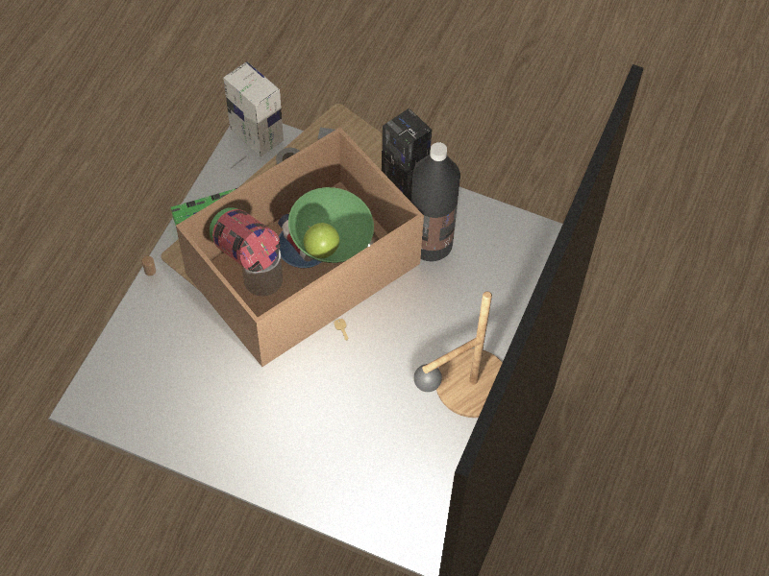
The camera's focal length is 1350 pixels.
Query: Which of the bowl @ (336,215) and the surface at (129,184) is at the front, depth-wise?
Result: bowl @ (336,215)
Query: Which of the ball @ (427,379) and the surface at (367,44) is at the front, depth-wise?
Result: ball @ (427,379)
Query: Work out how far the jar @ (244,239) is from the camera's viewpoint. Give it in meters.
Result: 2.45
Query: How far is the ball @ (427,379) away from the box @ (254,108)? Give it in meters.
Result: 0.70
